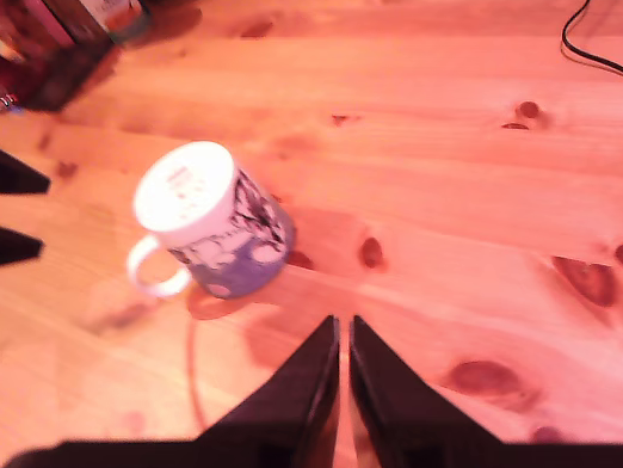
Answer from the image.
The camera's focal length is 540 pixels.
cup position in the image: (214, 229)
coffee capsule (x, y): Not visible
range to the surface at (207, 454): 57 mm
